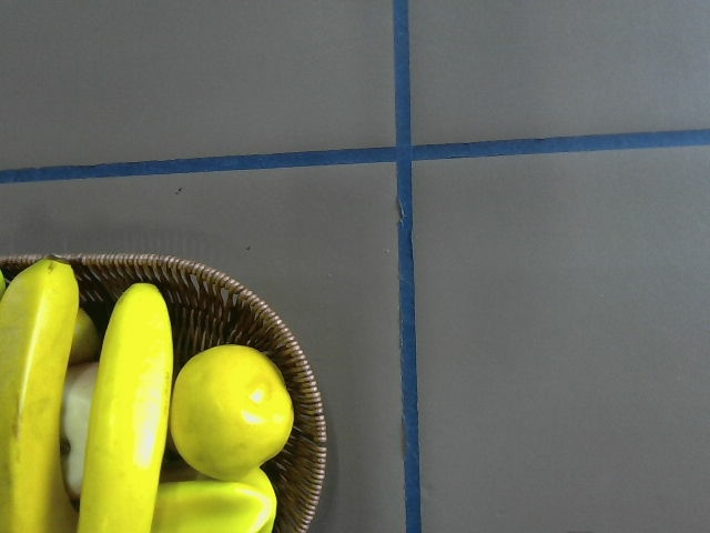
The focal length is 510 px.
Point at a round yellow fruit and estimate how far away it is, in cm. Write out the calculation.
Pixel: (231, 410)
Edges: (231, 345), (231, 480)
Span in pixels = 480 − 345 = 135 px
Real span ≈ 7.5 cm
Depth = focal length × real span ÷ span in pixels = 510 × 7.5 ÷ 135 = 28.3 cm
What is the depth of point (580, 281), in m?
0.335
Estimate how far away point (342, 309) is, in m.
0.352
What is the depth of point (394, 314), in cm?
34.8
